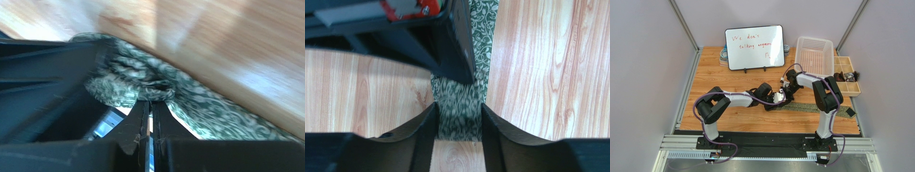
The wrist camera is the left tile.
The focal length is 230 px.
**Is the spot at 143,93 further back in the scene than the spot at 207,147?**
yep

**Guess how far the green patterned cloth seen at 135,79 is from the lens. [cm] No need to be exact. Tell me briefly.**
13 cm, roughly.

**Depth to the spot at 135,53, please. [cm] No need to be exact. Answer in a sentence.**
The spot at 135,53 sits about 13 cm away.

**Can you tell if the spot at 67,98 is closer to the camera than the spot at 191,3?**
nope

**Judging from the image, how far is the spot at 207,147 from the spot at 243,42 (cm)? No need to be exact. Tell me briefly.**
Estimated: 6 cm.

**Are the camera and the spot at 127,142 more than 10 cm apart?**
nope

**What's the distance from my viewpoint to the spot at 243,42 (cm)? No need to be exact. Tell me briefly.**
Maybe 8 cm.

**Measure how far the green patterned cloth seen at 135,79 and the spot at 191,3 are from each other. [cm] No need to be exact. Tell me briefly.**
Straight line: 6 cm.

